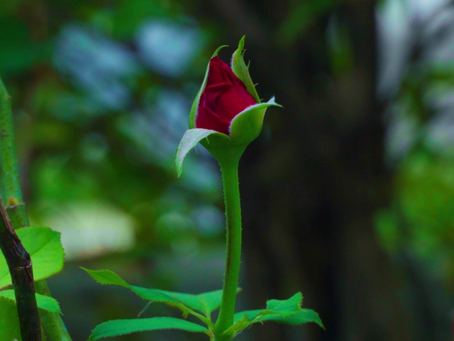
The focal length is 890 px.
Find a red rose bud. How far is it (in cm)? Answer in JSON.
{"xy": [225, 111], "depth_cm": 28.6}
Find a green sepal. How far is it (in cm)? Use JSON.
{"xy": [199, 92], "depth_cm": 28.4}
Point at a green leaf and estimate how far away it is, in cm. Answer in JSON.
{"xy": [162, 294], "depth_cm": 30.3}
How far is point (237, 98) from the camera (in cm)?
28.5
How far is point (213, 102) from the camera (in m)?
0.28
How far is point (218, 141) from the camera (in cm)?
28.5
